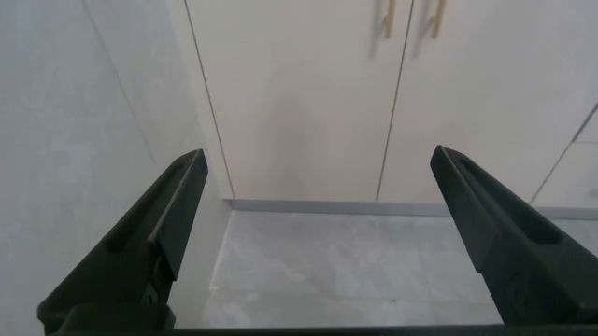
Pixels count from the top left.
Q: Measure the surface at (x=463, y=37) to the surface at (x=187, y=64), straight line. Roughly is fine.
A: About 506 millimeters
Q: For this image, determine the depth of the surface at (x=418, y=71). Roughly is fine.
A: About 570 millimeters
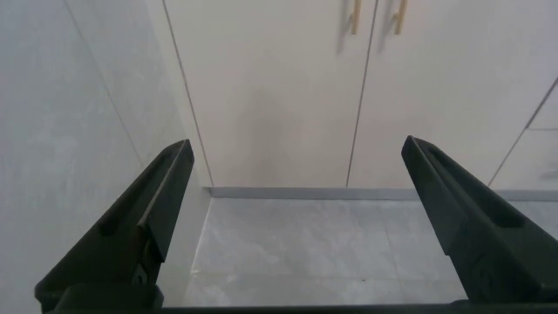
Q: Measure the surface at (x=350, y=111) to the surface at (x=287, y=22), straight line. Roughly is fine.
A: About 242 millimeters
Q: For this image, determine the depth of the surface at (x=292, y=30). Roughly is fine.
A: About 530 millimeters
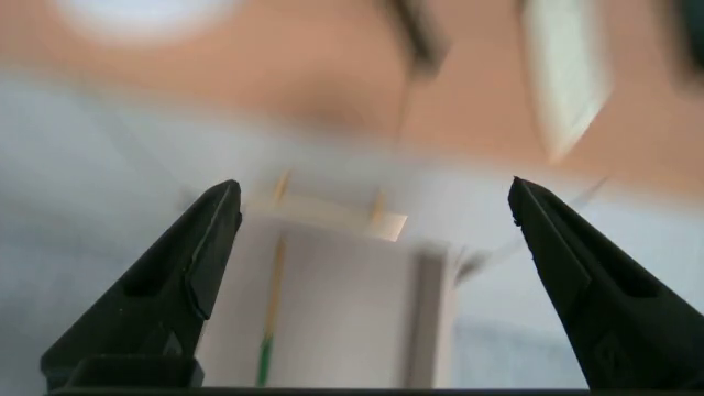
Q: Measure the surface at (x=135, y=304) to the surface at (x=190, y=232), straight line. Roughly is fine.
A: About 26 millimeters
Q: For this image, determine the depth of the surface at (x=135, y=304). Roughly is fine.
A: About 75 millimeters
